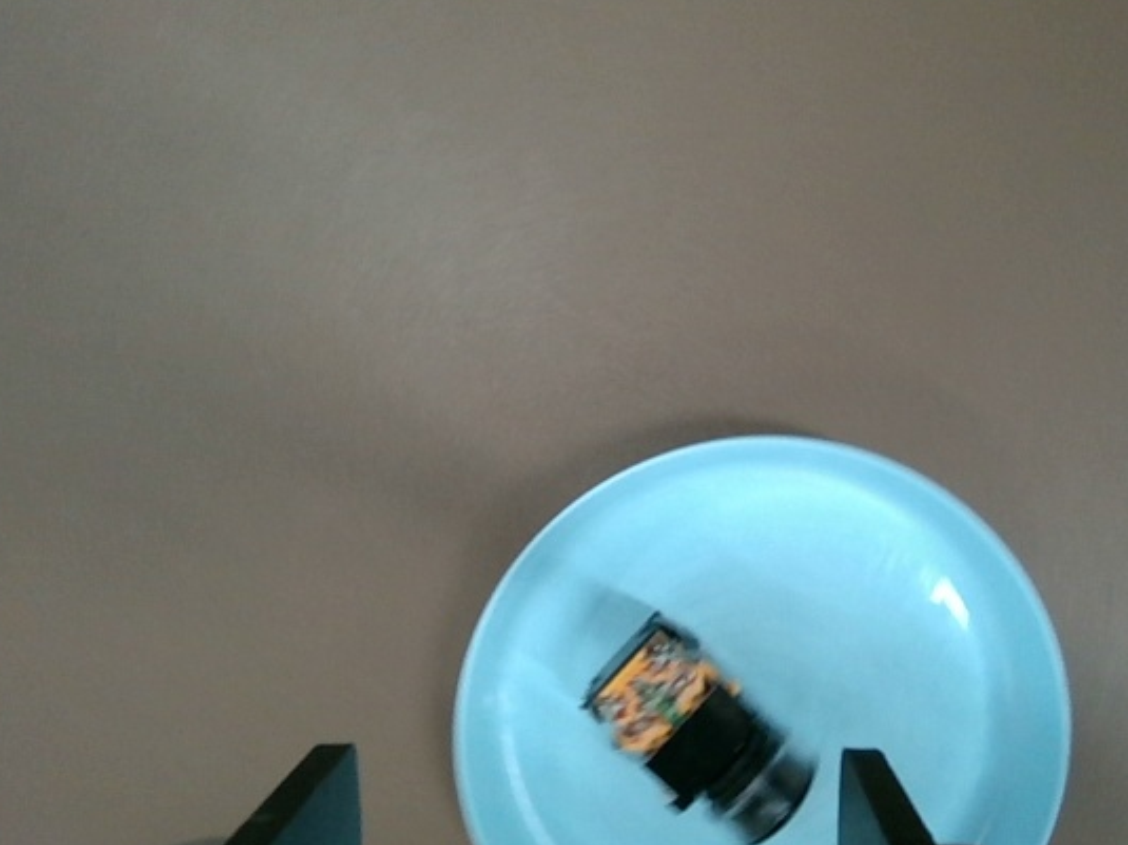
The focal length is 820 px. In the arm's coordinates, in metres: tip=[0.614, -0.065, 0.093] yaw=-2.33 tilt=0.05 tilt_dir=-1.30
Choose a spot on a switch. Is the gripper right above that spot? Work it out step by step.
Switch: at (686, 719)
Going straight down, the gripper lands at: (609, 684)
Offset right in the image ≈ 0.022 m
Offset up in the image ≈ -0.010 m
Image right, in the arm's axes = (cos(yaw), sin(yaw)) = (cos(-2.33), sin(-2.33)) = (-0.688, -0.725)
Image up, in the arm's axes = (-sin(yaw), cos(yaw)) = (0.725, -0.688)
Move = offset right × image right + offset up × image up = 0.022 × (-0.688, -0.725) + (-0.010) × (0.725, -0.688) = (-0.022, -0.009) m
Goal = tip + move = (0.614, -0.065) + (-0.022, -0.009) = (0.592, -0.074) m
Length of the move = √((-0.022)² + (-0.009)²) = 0.024 m
Lined up (within 0.02 m)? 0.024 ≥ 0.02, so no
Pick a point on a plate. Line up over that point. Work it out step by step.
Plate: at (852, 578)
Going straight down, the gripper lands at: (609, 684)
Offset right in the image ≈ 0.077 m
Offset up in the image ≈ 0.026 m
Image right, in the arm's axes = (cos(yaw), sin(yaw)) = (cos(-2.33), sin(-2.33)) = (-0.688, -0.725)
Image up, in the arm's axes = (-sin(yaw), cos(yaw)) = (0.725, -0.688)
Move = offset right × image right + offset up × image up = 0.077 × (-0.688, -0.725) + 0.026 × (0.725, -0.688) = (-0.034, -0.074) m
Goal = tip + move = (0.614, -0.065) + (-0.034, -0.074) = (0.580, -0.139) m
Length of the move = √((-0.034)² + (-0.074)²) = 0.081 m
Lined up before the move (within 0.02 m)? 0.081 ≥ 0.02, so no
